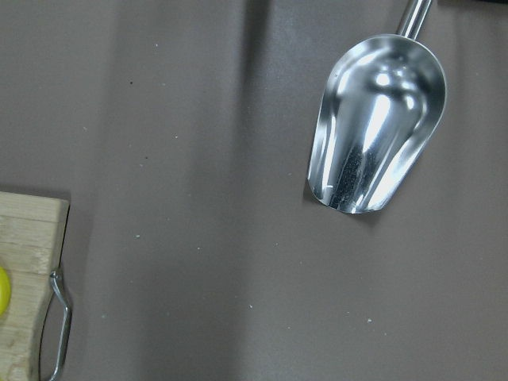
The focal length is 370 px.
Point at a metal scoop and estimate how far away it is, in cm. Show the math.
Position in the image: (385, 94)
Edges: (324, 92), (440, 117)
Span in pixels = sqrt((440 - 324)^2 + (117 - 92)^2) = 119 px
Actual span: about 9.7 cm
Distance = focal length * actual span / span in pixels = 370 * 9.7 / 119 = 30.2 cm
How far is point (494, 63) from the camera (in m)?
0.343
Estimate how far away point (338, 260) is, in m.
0.326
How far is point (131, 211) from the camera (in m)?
0.334
